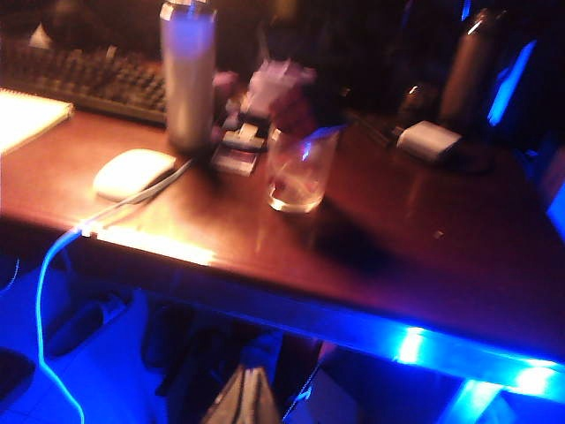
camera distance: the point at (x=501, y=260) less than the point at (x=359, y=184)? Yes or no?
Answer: Yes.
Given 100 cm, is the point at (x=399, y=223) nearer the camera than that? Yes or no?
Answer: Yes.
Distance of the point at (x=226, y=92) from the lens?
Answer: Around 74.3 cm.
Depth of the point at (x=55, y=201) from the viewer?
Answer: Around 43.7 cm.
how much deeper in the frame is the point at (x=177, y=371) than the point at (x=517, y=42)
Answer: Around 23.0 cm.
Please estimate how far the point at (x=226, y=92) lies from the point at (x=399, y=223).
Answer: Around 42.5 cm.
